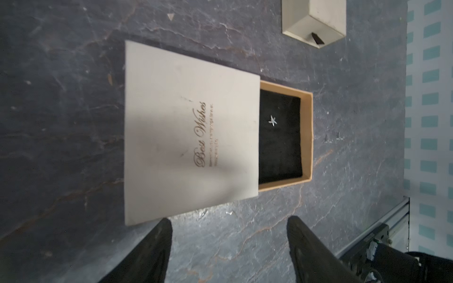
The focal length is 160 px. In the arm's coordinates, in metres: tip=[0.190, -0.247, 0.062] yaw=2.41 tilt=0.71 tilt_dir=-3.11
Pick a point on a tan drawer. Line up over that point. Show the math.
Tan drawer: at (308, 137)
Where the gripper would land: (197, 198)
Gap right in the image: about 0.134 m
Gap up in the image: about 0.049 m
Image right, in the arm's axes = (cos(yaw), sin(yaw)) = (cos(2.41), sin(2.41)) = (-0.744, 0.668)
Image up, in the arm's axes = (-sin(yaw), cos(yaw)) = (-0.668, -0.744)
Move = gap right * image right + gap up * image up = 0.134 * (-0.744, 0.668) + 0.049 * (-0.668, -0.744) = (-0.132, 0.053) m
New position = tip + move = (0.190, -0.247) + (-0.132, 0.053) = (0.058, -0.194) m
Distance to move = sqrt((-0.132)^2 + 0.053^2) = 0.142 m
Already lined up (within 0.02 m)? 0.142 >= 0.02, so no
